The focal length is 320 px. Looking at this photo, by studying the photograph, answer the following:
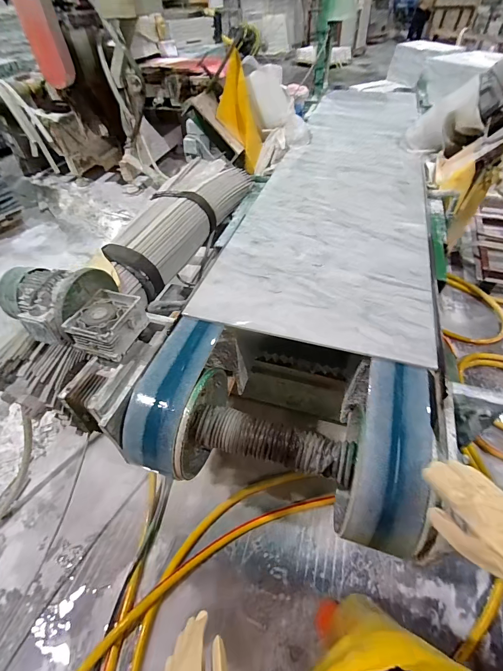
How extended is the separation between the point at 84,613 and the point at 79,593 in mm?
56

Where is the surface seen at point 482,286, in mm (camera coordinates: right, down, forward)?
(1307, -277, 1826)

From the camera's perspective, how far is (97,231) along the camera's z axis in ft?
7.668

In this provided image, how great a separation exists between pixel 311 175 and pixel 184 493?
1.347m

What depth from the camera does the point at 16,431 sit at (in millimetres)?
1286

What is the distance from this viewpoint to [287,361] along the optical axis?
1.197 meters

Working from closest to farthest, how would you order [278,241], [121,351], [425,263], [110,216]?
[121,351], [425,263], [278,241], [110,216]

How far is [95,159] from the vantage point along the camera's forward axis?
2349 mm

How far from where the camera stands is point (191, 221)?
1.211 m

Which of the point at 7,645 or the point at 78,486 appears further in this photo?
the point at 78,486

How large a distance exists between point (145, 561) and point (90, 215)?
227.2 cm

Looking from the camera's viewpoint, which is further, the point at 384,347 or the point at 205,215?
the point at 205,215

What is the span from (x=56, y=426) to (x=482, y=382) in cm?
188.6

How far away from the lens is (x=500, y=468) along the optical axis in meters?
1.225

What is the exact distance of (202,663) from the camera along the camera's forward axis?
0.420m

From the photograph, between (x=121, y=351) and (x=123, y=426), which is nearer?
(x=123, y=426)

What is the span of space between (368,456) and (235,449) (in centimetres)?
29.8

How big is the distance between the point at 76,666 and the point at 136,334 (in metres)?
0.952

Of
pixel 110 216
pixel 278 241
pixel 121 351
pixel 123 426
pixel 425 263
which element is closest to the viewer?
pixel 123 426

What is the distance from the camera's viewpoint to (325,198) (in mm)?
1178

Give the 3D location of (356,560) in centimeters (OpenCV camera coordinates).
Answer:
(34.4, 73.6, 105.6)

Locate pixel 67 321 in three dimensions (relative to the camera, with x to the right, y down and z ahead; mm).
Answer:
(-412, -31, 722)

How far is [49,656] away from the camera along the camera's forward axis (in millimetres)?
913
